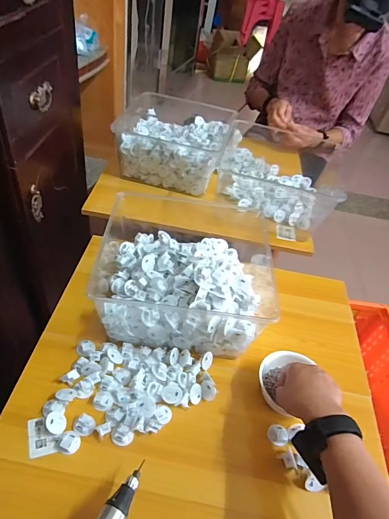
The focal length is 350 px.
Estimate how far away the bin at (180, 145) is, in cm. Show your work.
Opposite edges: (112, 126), (223, 154)
Physical span ≈ 34.4 cm
Span in pixels = √((223 − 112)² + (154 − 126)²) = 114 px
Distance from the camera = focal length × physical span ÷ span in pixels = 350 × 34.4 ÷ 114 = 105.6 cm
